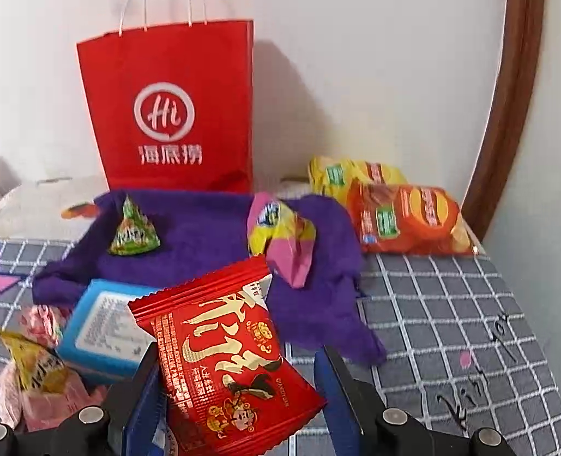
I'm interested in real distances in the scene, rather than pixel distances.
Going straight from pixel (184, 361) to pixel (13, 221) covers 22 inches.
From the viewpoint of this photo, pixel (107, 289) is 11 inches away.
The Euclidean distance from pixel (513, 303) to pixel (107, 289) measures 20 inches.
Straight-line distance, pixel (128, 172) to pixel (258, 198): 8 inches.
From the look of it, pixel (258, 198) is 17 inches from the camera.
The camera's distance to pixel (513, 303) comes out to 15 inches.
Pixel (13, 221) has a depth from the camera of 18 inches.
